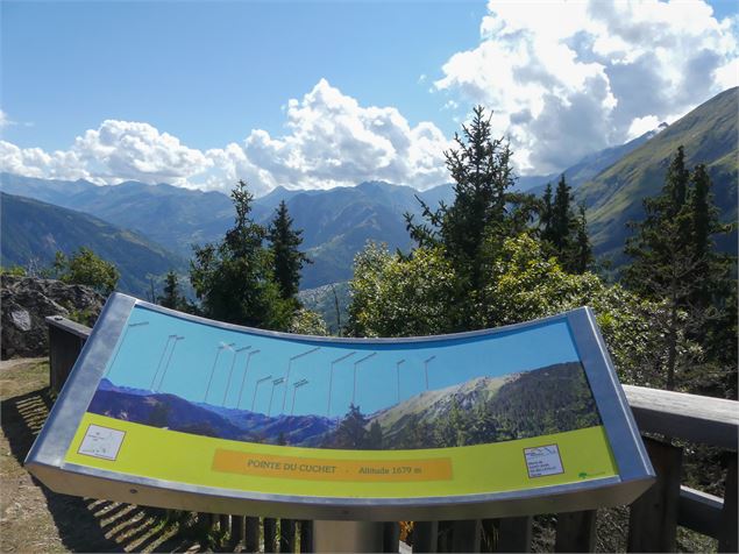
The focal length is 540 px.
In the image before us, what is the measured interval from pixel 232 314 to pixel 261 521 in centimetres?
2096

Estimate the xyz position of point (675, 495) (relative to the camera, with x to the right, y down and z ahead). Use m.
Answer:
(1.14, 0.81, 2.01)

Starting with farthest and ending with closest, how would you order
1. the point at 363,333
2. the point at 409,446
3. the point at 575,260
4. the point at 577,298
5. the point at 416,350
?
the point at 575,260, the point at 363,333, the point at 577,298, the point at 416,350, the point at 409,446

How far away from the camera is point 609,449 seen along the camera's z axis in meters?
1.84

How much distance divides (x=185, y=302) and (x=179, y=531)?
3236 cm

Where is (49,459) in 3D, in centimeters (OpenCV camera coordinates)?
(-108, 62, 182)

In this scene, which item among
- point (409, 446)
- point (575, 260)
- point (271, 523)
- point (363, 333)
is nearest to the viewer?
point (409, 446)

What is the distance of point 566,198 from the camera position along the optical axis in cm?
3594

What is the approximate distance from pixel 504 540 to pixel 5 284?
18684mm

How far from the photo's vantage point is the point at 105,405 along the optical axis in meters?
2.04

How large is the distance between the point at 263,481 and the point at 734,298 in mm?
35154

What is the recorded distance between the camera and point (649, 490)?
2045 mm

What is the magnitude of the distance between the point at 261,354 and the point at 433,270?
531 inches

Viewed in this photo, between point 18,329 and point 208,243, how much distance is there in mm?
13969

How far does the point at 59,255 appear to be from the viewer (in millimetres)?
63219

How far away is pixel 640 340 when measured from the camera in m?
16.4

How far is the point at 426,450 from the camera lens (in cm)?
202

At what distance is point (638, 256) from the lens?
96.8 feet

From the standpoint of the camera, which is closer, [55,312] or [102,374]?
[102,374]

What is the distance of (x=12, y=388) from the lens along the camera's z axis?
9977 mm

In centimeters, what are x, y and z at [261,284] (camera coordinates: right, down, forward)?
(-520, 36, 2588)

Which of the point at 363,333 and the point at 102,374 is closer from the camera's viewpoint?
the point at 102,374
